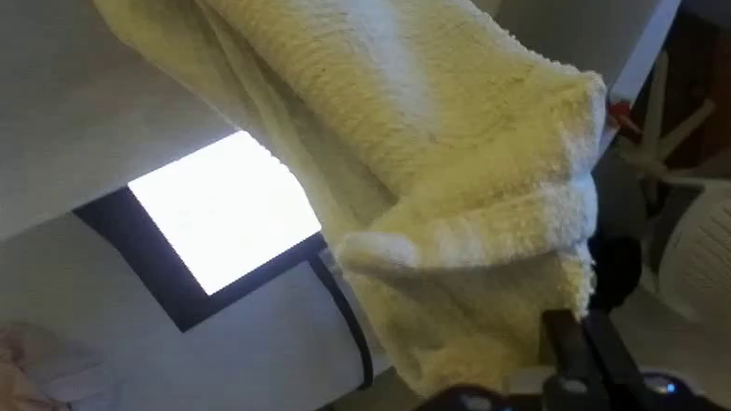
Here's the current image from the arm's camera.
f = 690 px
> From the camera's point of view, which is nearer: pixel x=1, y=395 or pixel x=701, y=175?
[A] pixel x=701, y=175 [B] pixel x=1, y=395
B
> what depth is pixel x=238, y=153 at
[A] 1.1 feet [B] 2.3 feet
B
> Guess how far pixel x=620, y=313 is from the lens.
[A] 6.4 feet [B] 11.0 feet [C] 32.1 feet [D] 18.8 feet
A
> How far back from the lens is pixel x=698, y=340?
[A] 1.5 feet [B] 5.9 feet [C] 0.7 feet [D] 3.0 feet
B
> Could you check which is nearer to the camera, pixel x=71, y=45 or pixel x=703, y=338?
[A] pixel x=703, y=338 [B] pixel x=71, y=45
B
